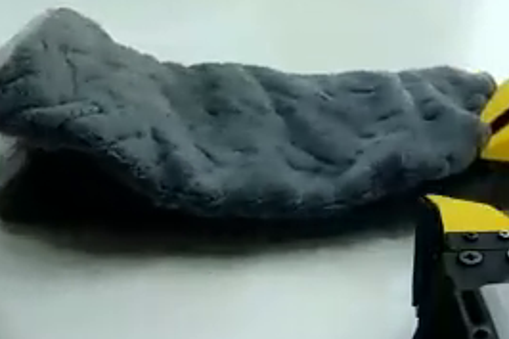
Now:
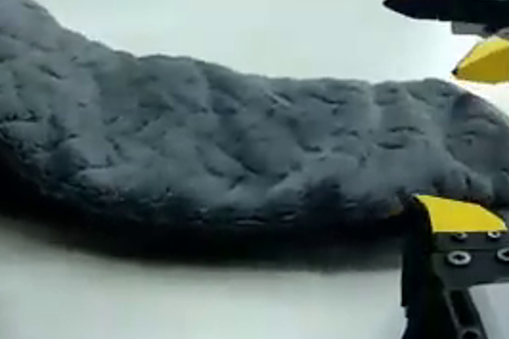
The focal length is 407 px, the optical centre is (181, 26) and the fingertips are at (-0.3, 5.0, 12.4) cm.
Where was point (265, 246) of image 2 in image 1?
[331, 230]
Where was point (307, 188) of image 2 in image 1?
[374, 168]
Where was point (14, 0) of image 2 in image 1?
[76, 19]
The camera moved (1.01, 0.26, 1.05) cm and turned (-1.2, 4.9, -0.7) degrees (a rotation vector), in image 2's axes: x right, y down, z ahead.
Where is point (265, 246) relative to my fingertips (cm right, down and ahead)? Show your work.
Match in image 1: (331, 230)
Lens distortion: too large to triangulate
Depth by eye: about 15.9 cm
Right of the camera: about 3.7 cm
Down from the camera: about 9.8 cm
From the fingertips = (right, down, depth) - fingertips = (3.7, 9.8, 15.9) - (-0.3, 5.0, 12.4) = (4.0, 4.8, 3.5) cm
Is that point where the fingertips would close? no
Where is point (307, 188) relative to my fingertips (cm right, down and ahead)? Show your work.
Match in image 1: (374, 168)
Lens distortion: too large to triangulate
Depth by eye: about 15.0 cm
Right of the camera: about 5.1 cm
Down from the camera: about 6.6 cm
From the fingertips = (right, down, depth) - fingertips = (5.1, 6.6, 15.0) - (-0.3, 5.0, 12.4) = (5.4, 1.6, 2.6) cm
Is that point where the fingertips would close? no
